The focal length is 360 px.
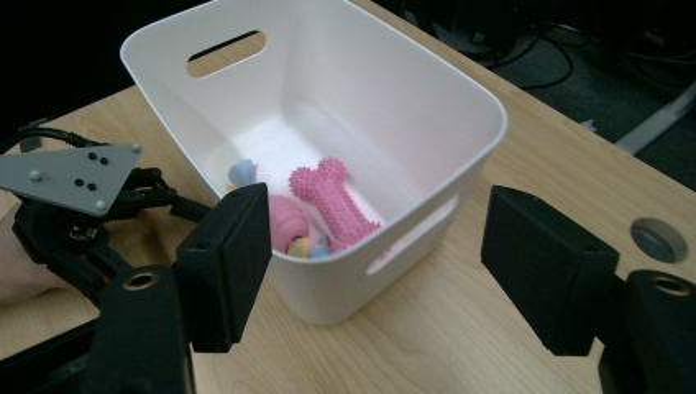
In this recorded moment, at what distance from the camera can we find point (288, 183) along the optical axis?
376mm

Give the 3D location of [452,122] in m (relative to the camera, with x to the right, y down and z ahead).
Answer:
(0.082, -0.058, 0.280)

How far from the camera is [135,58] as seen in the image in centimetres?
28.2

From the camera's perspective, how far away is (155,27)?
11.35 inches

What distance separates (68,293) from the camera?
12.33 inches

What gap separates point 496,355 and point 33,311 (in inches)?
15.35

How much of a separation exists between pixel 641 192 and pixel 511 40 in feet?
4.821

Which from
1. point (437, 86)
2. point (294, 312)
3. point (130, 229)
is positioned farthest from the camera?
point (130, 229)

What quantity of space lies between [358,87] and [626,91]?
1599 millimetres

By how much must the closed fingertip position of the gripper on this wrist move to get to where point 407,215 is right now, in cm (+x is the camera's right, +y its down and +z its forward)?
(2.3, 0.3, 7.3)

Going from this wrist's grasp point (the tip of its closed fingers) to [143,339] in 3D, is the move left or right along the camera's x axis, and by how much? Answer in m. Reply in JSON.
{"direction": "left", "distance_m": 0.038}

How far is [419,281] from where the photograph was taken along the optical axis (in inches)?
12.53

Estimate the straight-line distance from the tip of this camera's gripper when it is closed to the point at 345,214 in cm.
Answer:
20.5

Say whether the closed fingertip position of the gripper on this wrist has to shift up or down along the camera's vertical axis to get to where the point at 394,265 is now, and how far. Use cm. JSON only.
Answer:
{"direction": "down", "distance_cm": 4.2}

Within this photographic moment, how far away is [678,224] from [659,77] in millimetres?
1594

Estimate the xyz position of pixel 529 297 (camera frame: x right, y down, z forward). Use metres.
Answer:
(0.041, 0.023, 0.080)

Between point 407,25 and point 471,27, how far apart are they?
1211 millimetres

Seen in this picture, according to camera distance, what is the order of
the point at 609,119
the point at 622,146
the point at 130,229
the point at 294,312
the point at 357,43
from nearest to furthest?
the point at 294,312 < the point at 357,43 < the point at 130,229 < the point at 622,146 < the point at 609,119

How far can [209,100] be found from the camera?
362 millimetres

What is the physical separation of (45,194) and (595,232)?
44.3 cm

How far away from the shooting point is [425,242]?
0.271 metres

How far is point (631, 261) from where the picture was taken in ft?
1.083

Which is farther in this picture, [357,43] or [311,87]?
[311,87]

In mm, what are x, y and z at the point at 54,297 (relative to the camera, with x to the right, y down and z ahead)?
(-257, 89, 311)

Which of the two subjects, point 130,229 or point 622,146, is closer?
point 130,229

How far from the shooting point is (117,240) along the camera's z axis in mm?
343
